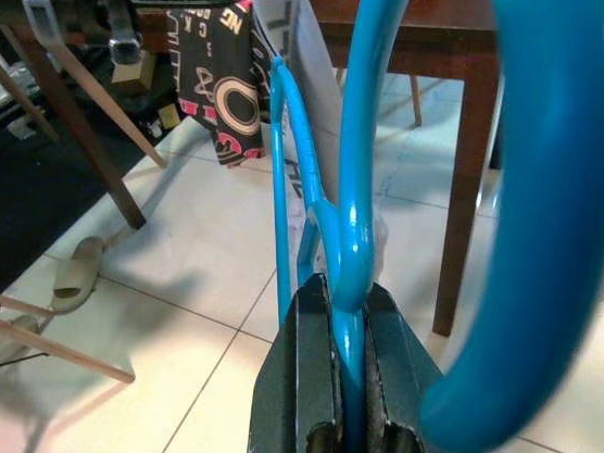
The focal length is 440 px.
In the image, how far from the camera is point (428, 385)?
0.066 metres

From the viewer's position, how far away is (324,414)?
64 mm

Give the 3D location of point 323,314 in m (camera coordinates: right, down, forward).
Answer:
(0.004, 0.016, 0.079)

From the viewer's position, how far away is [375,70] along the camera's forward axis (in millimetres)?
71

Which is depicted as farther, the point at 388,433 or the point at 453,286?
the point at 453,286

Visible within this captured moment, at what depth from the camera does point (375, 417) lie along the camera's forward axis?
6.6 cm

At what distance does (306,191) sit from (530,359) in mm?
76

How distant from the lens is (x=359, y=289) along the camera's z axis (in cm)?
7.5

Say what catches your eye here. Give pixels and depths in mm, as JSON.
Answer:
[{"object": "blue bar", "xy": [347, 256], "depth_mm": 74}]

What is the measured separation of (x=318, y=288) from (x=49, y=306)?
4.132ft

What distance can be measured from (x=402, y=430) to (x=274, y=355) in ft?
0.080

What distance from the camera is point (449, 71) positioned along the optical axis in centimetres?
52.9

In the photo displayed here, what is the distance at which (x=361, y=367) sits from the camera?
0.239 feet

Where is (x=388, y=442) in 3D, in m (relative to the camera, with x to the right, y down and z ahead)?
(0.012, 0.031, 0.062)

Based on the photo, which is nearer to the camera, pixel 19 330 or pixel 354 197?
pixel 354 197

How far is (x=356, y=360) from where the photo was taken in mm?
73

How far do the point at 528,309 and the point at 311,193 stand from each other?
7.3 cm

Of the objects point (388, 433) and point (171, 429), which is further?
point (171, 429)
